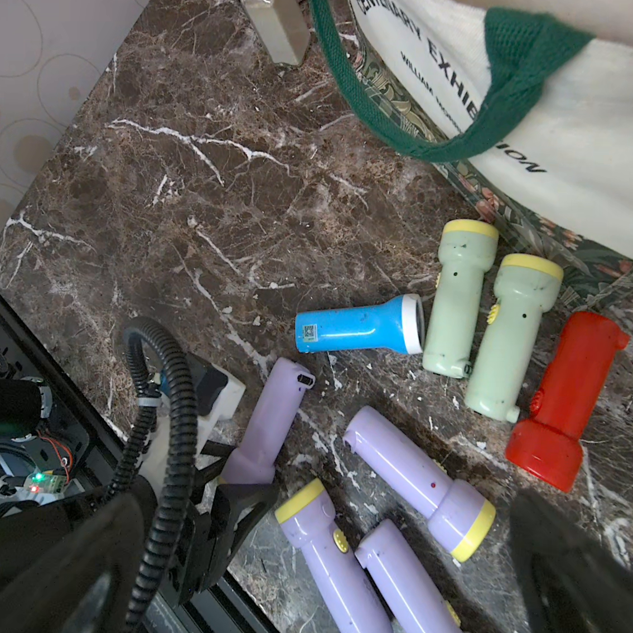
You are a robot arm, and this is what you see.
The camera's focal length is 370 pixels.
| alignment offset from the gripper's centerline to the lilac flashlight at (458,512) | right by 94 mm and down by 159 mm |
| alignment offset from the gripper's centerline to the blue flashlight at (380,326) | right by 45 mm and down by 72 mm |
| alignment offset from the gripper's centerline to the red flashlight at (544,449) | right by 152 mm and down by 116 mm |
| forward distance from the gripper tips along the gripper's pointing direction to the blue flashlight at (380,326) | 211 mm |
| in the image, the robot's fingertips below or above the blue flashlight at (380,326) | below |
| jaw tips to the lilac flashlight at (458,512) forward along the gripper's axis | 114 mm |
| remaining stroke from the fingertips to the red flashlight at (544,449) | 129 mm |
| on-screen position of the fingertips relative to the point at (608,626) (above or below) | above |
